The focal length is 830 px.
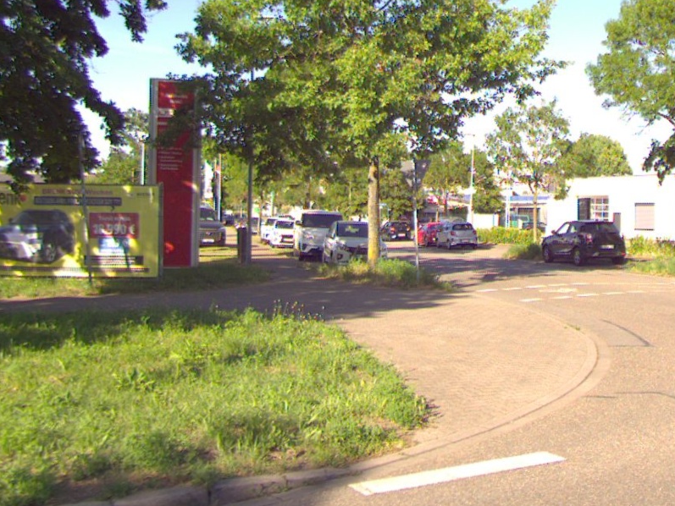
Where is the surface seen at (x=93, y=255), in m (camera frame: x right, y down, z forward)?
(-4.66, 0.04, 16.86)

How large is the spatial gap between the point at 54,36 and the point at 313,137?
6.71 metres

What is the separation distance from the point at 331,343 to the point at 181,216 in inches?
593

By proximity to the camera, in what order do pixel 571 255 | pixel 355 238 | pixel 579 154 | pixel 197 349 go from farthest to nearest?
pixel 579 154
pixel 571 255
pixel 355 238
pixel 197 349

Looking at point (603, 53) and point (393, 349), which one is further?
point (603, 53)

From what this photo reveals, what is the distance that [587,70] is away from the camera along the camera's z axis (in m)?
24.3

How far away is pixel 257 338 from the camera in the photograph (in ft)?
31.2

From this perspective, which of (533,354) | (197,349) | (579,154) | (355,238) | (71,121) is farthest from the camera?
(579,154)

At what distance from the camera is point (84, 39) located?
18.5 meters

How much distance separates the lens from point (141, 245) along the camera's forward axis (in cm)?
1679

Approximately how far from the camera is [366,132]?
56.6 feet

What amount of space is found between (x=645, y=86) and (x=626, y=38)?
10.6ft

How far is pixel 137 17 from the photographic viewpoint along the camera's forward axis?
17.2m

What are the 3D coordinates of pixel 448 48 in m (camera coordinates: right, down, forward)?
(2.72, -4.78, 19.91)

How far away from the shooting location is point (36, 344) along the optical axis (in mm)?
9407

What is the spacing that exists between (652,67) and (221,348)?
62.9ft

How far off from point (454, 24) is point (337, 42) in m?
2.89

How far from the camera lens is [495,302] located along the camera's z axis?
15.0m

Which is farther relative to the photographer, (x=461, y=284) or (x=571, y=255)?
(x=571, y=255)

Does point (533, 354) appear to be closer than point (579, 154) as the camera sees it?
Yes

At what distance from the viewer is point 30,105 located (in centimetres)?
1805

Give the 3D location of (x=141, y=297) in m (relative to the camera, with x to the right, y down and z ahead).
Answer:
(-3.17, 0.69, 14.31)

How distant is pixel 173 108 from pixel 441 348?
49.7ft
